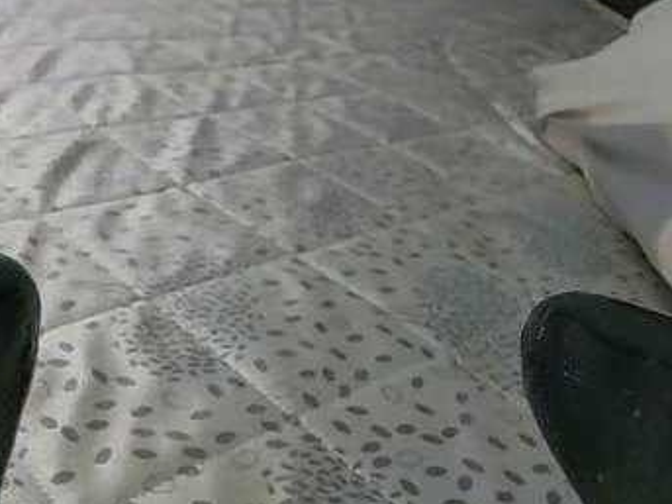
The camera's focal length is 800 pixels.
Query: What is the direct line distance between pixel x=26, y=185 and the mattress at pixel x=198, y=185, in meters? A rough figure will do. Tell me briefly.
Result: ~0.10 m
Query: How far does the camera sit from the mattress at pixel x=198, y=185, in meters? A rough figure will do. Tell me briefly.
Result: 0.49 m or so.
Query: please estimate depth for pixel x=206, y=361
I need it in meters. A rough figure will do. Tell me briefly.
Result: I'd say 0.34 m.
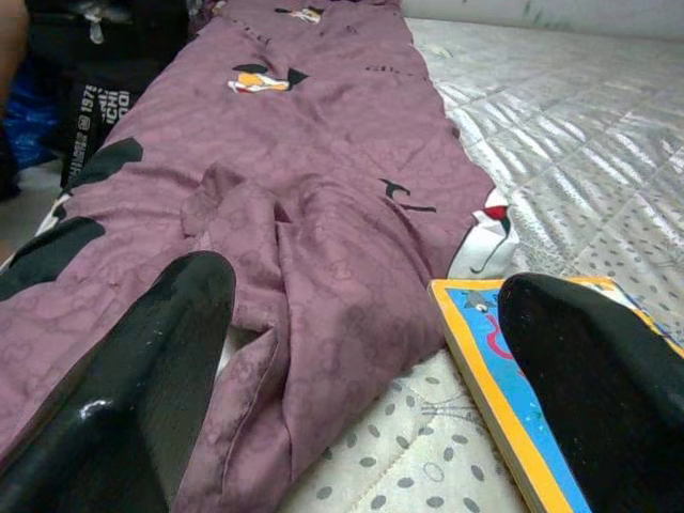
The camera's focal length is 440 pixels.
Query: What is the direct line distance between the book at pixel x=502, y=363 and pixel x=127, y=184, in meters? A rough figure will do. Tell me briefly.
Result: ~0.33 m
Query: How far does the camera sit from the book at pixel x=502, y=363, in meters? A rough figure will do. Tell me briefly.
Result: 0.26 m or so.
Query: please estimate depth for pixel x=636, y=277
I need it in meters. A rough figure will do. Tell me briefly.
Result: I'd say 0.37 m.
